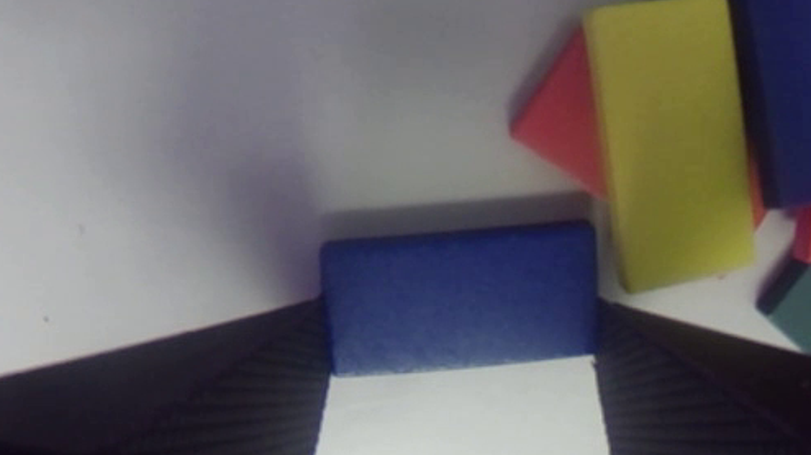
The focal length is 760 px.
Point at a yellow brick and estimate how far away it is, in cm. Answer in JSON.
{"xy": [669, 138], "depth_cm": 10.5}
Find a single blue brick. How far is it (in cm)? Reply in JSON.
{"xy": [456, 293], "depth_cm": 13.6}
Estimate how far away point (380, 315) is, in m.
0.14
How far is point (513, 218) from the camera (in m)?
0.12
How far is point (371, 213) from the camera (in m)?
0.12
